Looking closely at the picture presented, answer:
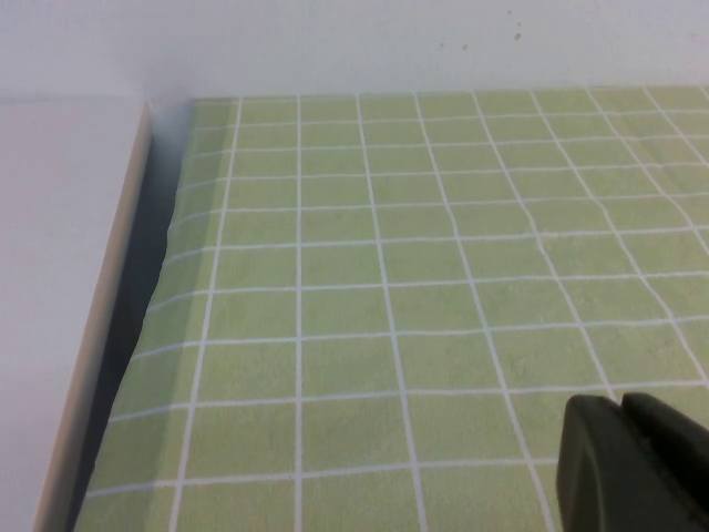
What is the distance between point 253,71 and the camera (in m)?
0.593

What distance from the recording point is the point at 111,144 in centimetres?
53.8

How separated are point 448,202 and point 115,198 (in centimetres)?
23.5

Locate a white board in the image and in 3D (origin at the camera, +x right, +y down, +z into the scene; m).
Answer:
(57, 277), at (-0.177, 0.002, 0.408)

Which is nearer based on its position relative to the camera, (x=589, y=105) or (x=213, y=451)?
(x=213, y=451)

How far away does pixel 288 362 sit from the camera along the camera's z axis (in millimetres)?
348

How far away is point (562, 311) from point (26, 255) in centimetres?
32.8

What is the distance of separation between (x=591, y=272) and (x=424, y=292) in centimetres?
10.4

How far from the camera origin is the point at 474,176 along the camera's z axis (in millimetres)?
497

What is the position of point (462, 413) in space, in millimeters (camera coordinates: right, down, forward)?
(54, 67, 321)

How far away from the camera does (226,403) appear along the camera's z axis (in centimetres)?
32.7

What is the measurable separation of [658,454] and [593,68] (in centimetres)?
59.5

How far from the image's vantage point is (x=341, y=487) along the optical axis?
0.952 feet

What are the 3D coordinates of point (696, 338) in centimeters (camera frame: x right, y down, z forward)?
(18.6, 3.4, 36.2)

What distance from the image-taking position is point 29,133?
0.551 m

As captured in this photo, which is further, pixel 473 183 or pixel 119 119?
pixel 119 119

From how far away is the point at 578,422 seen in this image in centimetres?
10.3

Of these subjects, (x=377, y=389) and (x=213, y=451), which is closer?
(x=213, y=451)
